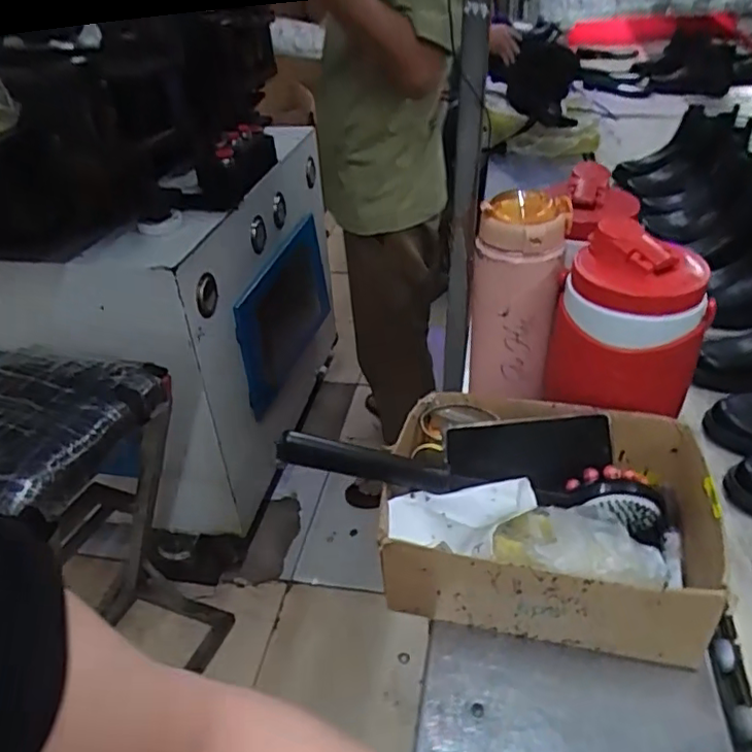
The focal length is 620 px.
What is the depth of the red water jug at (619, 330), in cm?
64.6
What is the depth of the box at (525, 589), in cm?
57.9
